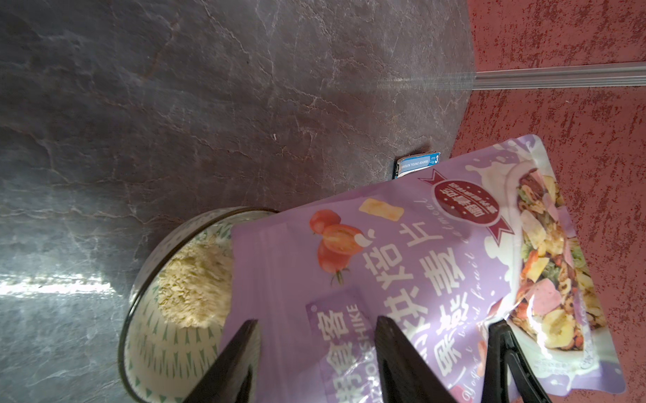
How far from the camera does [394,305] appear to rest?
0.342ft

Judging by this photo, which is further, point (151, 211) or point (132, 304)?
point (151, 211)

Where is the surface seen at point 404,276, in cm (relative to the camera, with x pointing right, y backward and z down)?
(3.8, -11.1, 3.3)

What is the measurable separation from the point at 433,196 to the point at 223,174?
14.9 cm

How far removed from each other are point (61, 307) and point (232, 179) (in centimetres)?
11.7

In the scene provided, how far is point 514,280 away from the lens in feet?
0.448

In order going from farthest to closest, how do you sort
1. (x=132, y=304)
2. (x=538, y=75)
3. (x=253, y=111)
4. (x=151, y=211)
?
(x=538, y=75), (x=253, y=111), (x=151, y=211), (x=132, y=304)

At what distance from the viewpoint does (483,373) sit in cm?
14.5

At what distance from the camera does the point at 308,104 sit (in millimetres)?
226

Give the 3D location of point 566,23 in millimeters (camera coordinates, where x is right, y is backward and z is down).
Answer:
(485, -476, -333)

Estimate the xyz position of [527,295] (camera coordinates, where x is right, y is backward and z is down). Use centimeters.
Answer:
(12.6, -15.0, 5.4)

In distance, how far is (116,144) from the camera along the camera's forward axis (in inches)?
5.06

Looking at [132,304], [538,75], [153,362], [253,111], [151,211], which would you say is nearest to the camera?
[132,304]

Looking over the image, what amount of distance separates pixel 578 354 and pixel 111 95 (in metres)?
0.317

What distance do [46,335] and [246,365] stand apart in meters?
0.135

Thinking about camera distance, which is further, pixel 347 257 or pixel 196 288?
pixel 196 288

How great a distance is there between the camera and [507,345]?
0.161 meters

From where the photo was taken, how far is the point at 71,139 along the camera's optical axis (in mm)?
115

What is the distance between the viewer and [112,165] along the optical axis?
130 mm

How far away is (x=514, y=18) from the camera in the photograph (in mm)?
498

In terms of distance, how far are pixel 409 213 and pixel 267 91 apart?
0.464 ft

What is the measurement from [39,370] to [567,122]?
895mm

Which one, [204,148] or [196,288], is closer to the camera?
[196,288]
